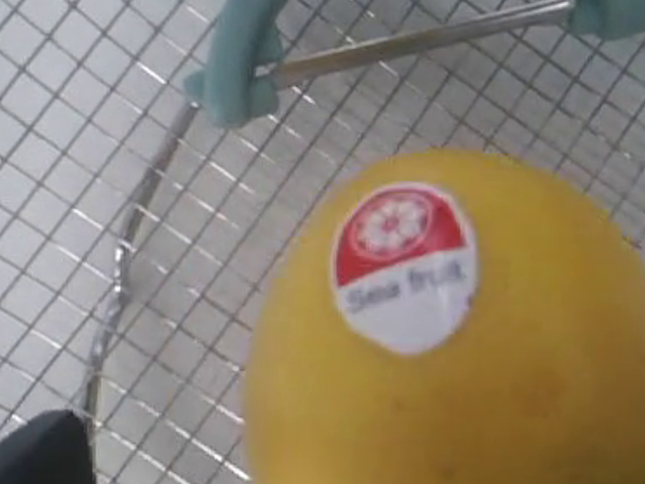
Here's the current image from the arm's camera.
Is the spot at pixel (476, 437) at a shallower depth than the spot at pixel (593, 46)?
Yes

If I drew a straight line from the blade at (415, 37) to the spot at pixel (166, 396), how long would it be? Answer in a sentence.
As the crow flies, the blade at (415, 37) to the spot at pixel (166, 396) is 81 millimeters.

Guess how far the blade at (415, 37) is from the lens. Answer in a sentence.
Seen from the camera, the blade at (415, 37) lies at a depth of 143 millimeters.

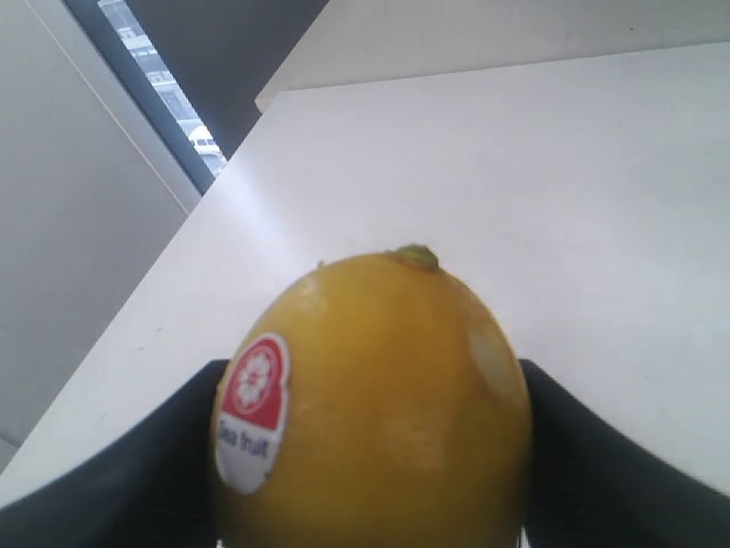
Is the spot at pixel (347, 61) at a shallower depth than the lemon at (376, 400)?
No

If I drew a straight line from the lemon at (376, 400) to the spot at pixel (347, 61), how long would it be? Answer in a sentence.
As the crow flies, the lemon at (376, 400) to the spot at pixel (347, 61) is 829 millimeters.

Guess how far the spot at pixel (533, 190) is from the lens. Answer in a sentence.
Seen from the camera, the spot at pixel (533, 190) lies at a depth of 534 millimeters.

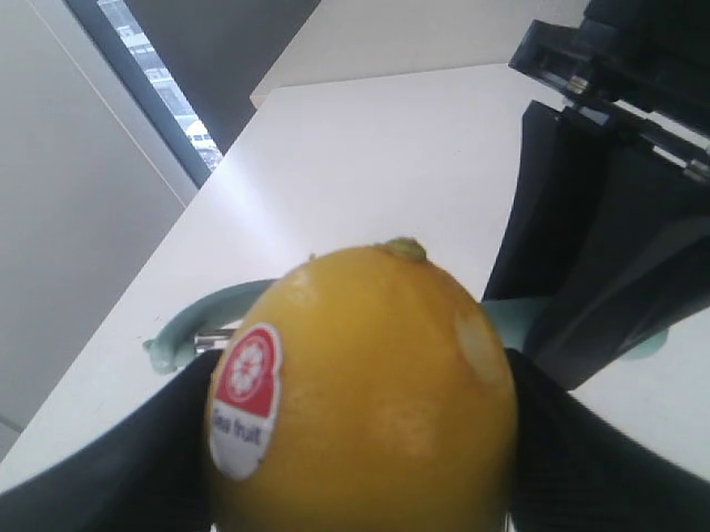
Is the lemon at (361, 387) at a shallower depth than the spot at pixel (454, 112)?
Yes

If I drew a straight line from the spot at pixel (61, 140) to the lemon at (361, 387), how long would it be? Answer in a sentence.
As the crow flies, the spot at pixel (61, 140) to the lemon at (361, 387) is 904 millimeters.

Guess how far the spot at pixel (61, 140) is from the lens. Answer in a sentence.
Seen from the camera, the spot at pixel (61, 140) lies at a depth of 846 millimeters.

